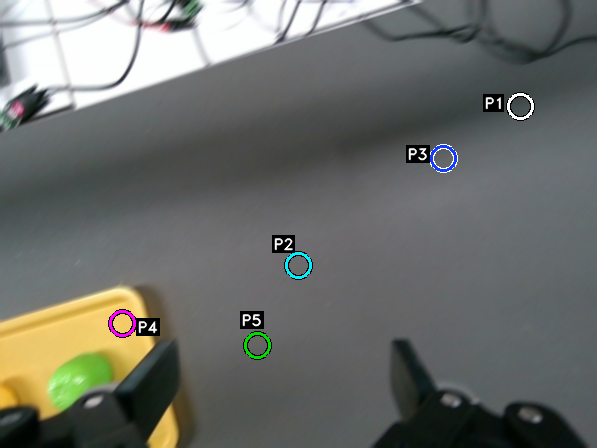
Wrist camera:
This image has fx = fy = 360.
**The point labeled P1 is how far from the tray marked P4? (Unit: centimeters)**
Approx. 69.8 cm.

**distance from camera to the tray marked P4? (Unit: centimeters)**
Approx. 57.2 cm.

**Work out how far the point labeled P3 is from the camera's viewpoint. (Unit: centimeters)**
Approx. 53.9 cm.

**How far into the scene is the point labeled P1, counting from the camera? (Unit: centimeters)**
Approx. 53.2 cm.

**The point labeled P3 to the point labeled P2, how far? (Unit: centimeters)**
Approx. 27.0 cm.

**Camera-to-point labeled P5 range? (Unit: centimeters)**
Approx. 55.7 cm.

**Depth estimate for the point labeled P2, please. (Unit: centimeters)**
Approx. 55.4 cm.

